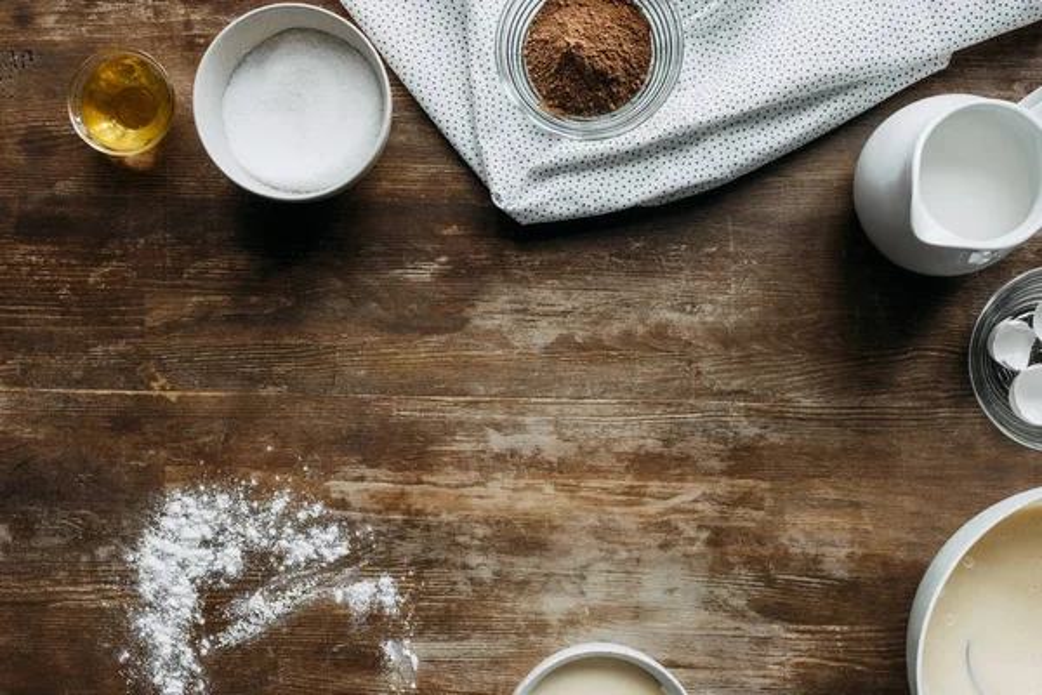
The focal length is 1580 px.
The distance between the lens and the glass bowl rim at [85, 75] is 36in.
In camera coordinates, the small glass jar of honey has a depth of 37in.
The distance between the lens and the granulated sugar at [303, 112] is 36in.
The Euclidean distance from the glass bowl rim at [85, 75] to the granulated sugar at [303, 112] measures 5in.
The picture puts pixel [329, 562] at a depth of 37in.
